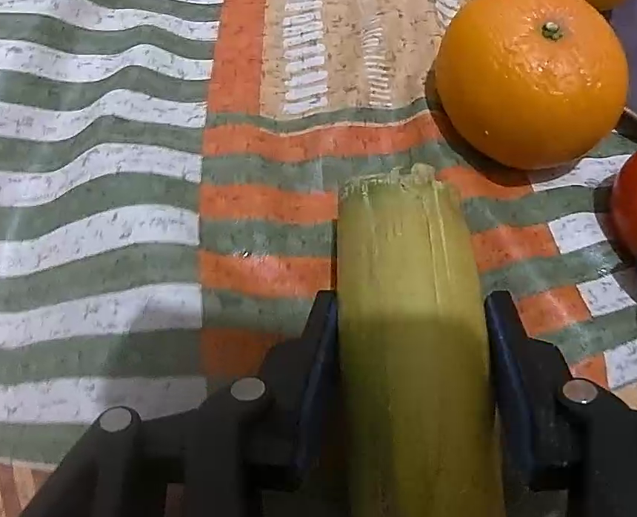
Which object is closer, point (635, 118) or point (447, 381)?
point (447, 381)

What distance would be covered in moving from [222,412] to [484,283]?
8.5 cm

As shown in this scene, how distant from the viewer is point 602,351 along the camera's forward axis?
116 mm

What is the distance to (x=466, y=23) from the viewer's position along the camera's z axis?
121 mm

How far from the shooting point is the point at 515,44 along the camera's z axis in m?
0.112

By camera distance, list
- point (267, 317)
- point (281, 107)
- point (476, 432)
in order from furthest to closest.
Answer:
point (281, 107), point (267, 317), point (476, 432)

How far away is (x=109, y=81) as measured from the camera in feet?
0.489

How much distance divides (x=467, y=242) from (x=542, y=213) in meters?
0.050

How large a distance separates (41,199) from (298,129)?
0.318 ft

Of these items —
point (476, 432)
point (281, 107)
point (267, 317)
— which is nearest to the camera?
point (476, 432)

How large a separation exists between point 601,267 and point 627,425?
82 mm

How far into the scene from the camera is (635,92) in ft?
0.499

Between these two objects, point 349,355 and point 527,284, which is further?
point 527,284

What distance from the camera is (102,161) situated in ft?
0.446

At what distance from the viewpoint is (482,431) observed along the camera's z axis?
91 mm

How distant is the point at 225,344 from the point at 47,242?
75 millimetres

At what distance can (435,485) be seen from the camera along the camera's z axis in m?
0.087

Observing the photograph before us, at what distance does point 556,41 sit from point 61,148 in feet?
0.551

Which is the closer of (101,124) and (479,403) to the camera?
(479,403)

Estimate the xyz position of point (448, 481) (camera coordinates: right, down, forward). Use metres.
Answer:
(0.025, 0.049, 0.087)

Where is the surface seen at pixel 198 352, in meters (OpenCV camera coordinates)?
(-0.031, 0.024, 0.111)

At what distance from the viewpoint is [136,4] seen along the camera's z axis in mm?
162

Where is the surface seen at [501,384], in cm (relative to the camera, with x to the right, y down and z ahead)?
(3.7, 2.8, 8.9)
